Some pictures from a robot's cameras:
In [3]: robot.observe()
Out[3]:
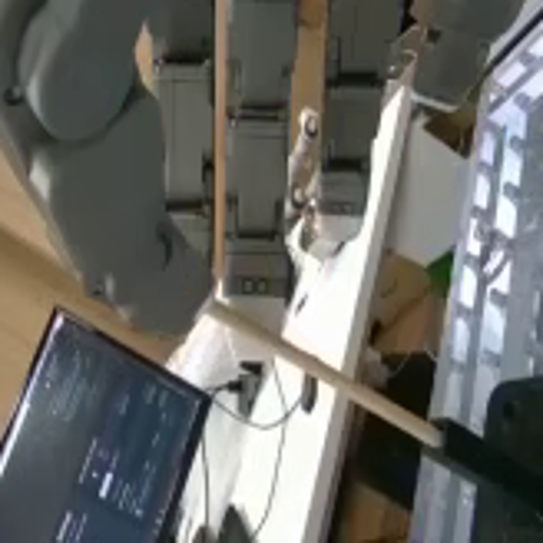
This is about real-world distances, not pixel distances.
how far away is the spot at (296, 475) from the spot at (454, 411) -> 0.358 m
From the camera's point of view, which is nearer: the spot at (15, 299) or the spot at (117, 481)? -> the spot at (117, 481)
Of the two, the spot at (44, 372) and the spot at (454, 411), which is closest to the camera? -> the spot at (454, 411)
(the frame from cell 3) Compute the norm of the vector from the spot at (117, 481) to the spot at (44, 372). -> 0.203 m
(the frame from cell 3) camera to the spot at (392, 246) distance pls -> 0.664 m
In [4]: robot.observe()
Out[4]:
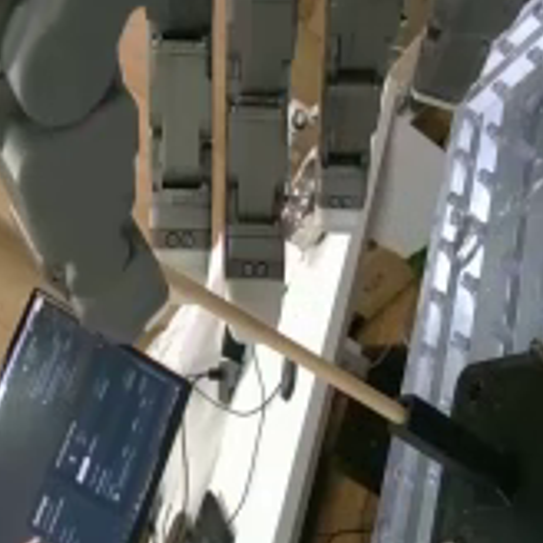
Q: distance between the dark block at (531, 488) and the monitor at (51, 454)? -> 0.806 m
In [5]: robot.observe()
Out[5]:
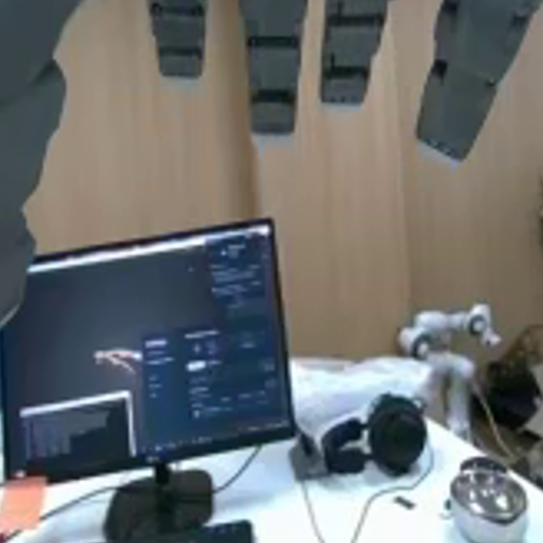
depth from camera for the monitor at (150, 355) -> 0.866 m
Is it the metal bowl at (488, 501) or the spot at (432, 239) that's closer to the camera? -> the metal bowl at (488, 501)
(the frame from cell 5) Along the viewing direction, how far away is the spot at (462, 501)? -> 0.734 m
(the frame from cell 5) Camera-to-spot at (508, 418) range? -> 2.868 m
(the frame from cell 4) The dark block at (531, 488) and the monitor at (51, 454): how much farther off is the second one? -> 0.625 m
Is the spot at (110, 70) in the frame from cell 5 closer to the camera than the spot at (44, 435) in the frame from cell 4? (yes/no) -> no
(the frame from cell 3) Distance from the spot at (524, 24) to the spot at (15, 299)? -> 2.682 m
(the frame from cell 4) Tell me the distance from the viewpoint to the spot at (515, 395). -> 0.175 m
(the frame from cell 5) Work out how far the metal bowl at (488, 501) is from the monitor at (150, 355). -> 0.601 m
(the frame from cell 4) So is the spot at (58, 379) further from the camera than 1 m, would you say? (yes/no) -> no
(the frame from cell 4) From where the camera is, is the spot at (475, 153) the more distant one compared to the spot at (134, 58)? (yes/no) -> no
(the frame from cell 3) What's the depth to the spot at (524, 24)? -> 0.308 m
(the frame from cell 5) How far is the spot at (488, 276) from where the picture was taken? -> 3.248 m
